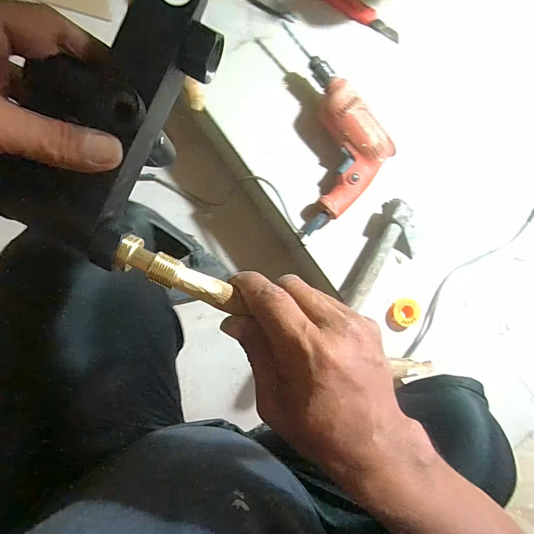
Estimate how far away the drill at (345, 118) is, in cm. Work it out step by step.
Edges: (285, 23), (302, 237)
Actual span ≈ 36.8 cm
Apparent span = √((302 − 285)² + (237 − 23)²) = 215 px
Focal length ≈ 320 px
Distance = focal length × actual span / apparent span = 320 × 36.8 / 215 = 54.8 cm
